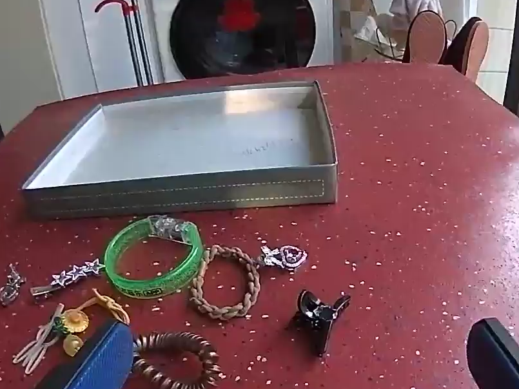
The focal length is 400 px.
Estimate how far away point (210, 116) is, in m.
0.468
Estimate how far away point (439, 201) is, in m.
0.319
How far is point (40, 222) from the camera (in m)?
0.321
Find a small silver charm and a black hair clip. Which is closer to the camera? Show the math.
Small silver charm: at (289, 259), depth ~ 26.3 cm
Black hair clip: at (317, 317), depth ~ 21.4 cm
Comparison: 21.4 < 26.3
Closer: black hair clip
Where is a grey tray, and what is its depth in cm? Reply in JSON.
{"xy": [231, 146], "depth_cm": 40.1}
